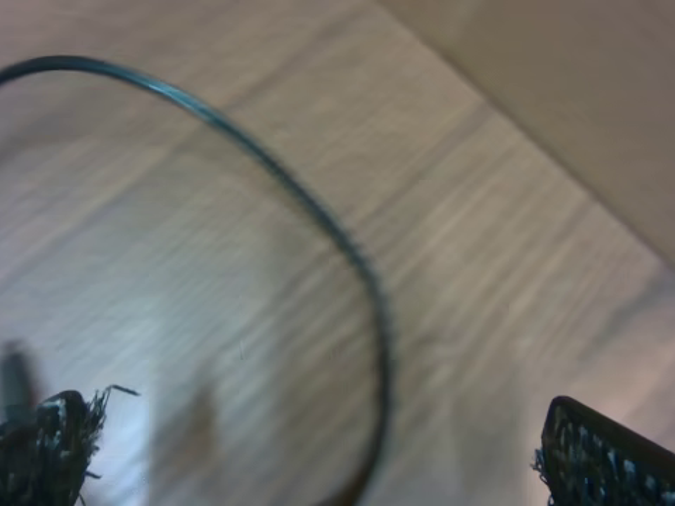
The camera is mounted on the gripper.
Operator: Tell me how far into the scene the spot at pixel (346,449) sits, measured from the camera.
Robot: 184mm
Operator: How far away from the viewer does the spot at pixel (487,173) sit?
Robot: 230mm
Operator: distance from camera to the spot at pixel (498,61)?
Robot: 226mm
Operator: How far is the spot at pixel (446,180) from me, looking through this camera?
Robot: 225mm
